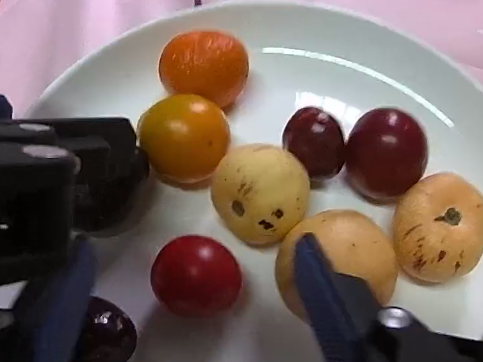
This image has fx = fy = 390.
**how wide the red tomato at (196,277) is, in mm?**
32

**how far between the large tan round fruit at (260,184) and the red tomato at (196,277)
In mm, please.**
40

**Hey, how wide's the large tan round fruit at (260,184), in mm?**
37

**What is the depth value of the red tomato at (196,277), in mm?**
128

